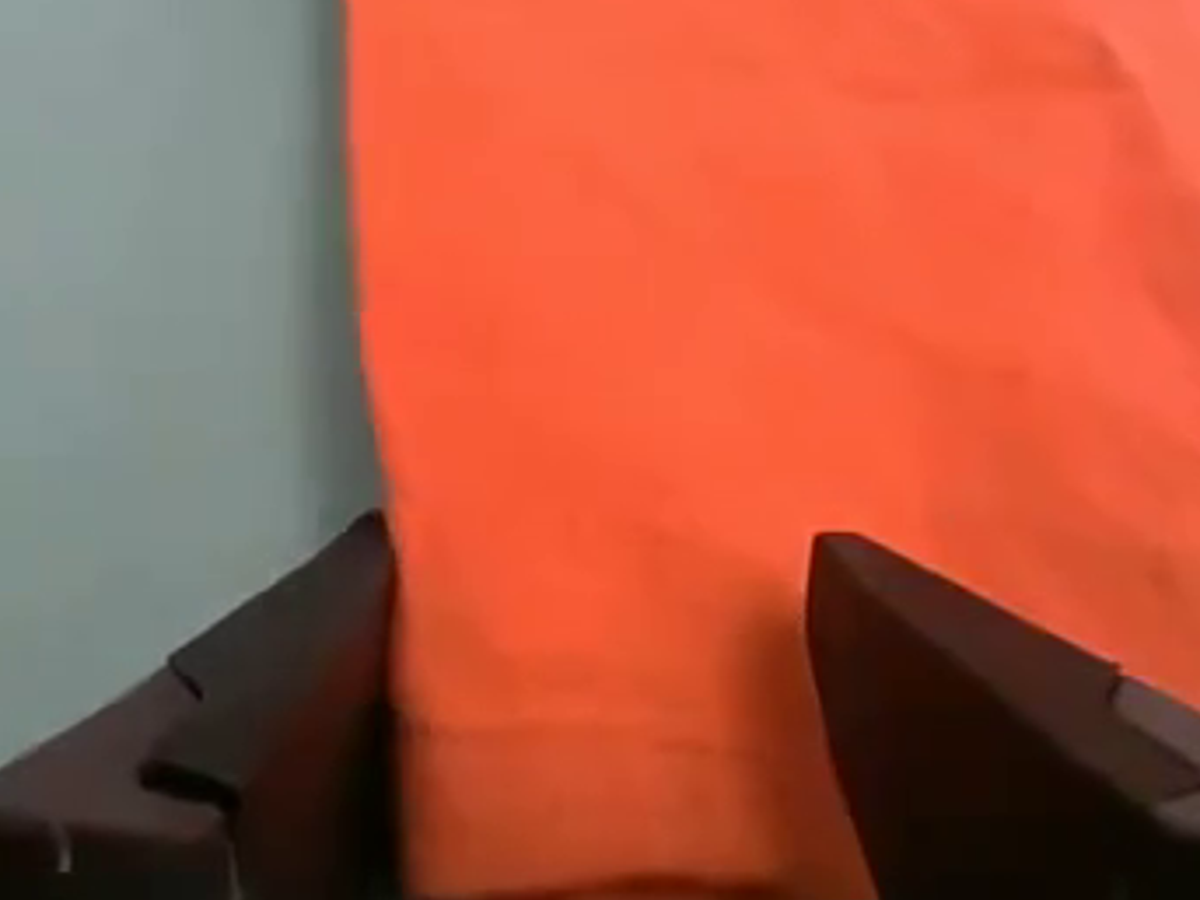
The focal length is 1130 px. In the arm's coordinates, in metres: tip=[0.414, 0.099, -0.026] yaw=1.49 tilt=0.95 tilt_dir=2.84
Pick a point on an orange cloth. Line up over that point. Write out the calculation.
Orange cloth: at (981, 204)
Where the gripper would land: (598, 585)
Gap right in the picture ≈ 0.056 m
Gap up in the picture ≈ 0.058 m
Picture right, in the arm's axes = (cos(yaw), sin(yaw)) = (cos(1.49), sin(1.49)) = (0.081, 0.997)
Picture up, in the arm's axes = (-sin(yaw), cos(yaw)) = (-0.997, 0.081)
Move = gap right × picture right + gap up × picture up = 0.056 × (0.081, 0.997) + 0.058 × (-0.997, 0.081) = (-0.053, 0.061) m
New position = tip + move = (0.414, 0.099) + (-0.053, 0.061) = (0.361, 0.160) m
Length of the move = √((-0.053)² + 0.061²) = 0.081 m
Already lined up (within 0.02 m)? 0.081 ≥ 0.02, so no
